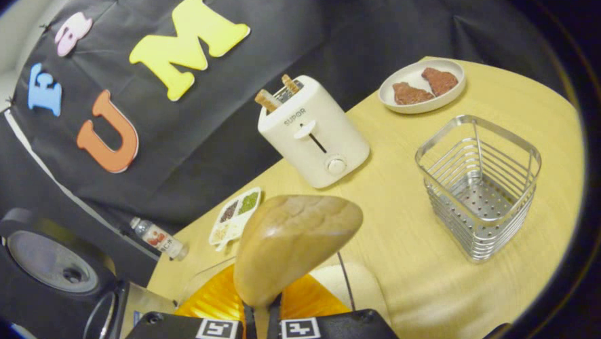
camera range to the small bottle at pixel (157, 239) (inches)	18.8
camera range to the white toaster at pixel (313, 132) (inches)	12.8
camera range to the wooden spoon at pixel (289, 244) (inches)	2.9
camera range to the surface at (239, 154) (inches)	27.4
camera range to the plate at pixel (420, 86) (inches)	16.4
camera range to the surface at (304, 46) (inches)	21.6
